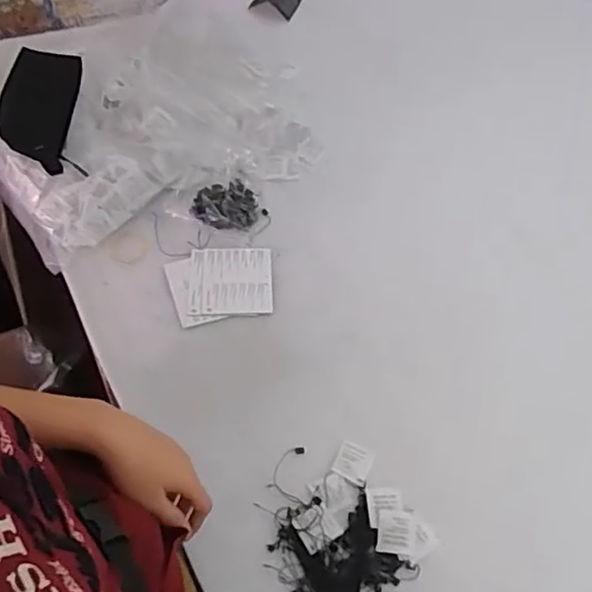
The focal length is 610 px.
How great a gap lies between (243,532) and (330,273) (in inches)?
13.73

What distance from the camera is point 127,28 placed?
1.02m

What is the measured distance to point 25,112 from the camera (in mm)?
812

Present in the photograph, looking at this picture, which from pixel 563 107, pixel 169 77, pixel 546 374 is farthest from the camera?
pixel 563 107

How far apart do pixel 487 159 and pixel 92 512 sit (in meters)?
0.87

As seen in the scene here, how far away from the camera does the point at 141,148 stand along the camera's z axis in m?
0.82

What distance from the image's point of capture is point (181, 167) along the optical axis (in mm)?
856

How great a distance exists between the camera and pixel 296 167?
2.960ft

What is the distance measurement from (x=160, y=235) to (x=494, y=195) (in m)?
0.58

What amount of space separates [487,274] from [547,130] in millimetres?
377

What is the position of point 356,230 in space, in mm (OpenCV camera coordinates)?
(85, -91, 855)

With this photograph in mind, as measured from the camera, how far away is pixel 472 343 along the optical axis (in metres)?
0.80

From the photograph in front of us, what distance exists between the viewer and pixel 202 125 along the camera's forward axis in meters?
0.90

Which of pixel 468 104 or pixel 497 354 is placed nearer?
pixel 497 354

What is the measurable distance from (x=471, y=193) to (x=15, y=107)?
0.74 m

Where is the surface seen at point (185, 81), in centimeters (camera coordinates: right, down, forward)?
(-16.1, -31.2, 88.5)

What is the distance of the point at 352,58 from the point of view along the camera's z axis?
3.555 ft

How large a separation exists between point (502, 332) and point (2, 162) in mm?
710

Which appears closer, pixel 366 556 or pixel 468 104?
pixel 366 556

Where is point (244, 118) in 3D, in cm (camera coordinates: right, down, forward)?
(-7.6, -26.3, 90.6)

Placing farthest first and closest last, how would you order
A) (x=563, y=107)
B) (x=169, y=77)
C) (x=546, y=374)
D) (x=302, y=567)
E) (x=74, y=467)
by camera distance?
(x=563, y=107) > (x=169, y=77) > (x=546, y=374) > (x=302, y=567) > (x=74, y=467)

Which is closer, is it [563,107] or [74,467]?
[74,467]

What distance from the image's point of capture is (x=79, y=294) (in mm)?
789
